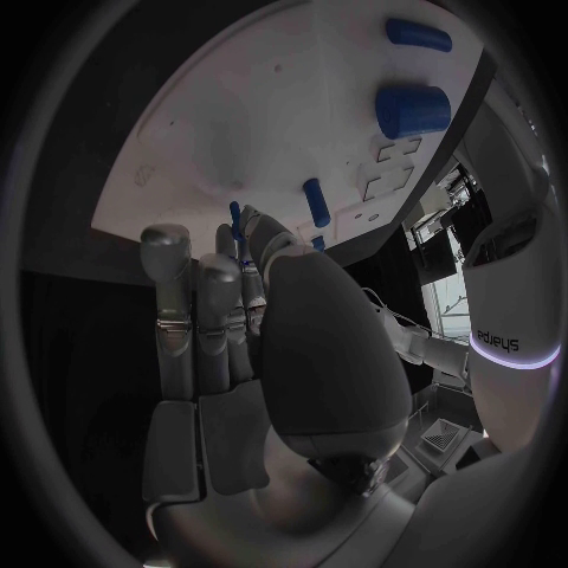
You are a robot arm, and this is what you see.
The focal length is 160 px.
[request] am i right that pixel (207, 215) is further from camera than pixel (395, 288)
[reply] no
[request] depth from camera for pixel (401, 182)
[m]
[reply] approximately 0.157 m
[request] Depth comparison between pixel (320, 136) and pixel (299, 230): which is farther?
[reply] pixel (299, 230)
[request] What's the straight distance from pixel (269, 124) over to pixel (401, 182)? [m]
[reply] approximately 0.184 m
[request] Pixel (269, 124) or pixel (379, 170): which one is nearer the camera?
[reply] pixel (269, 124)
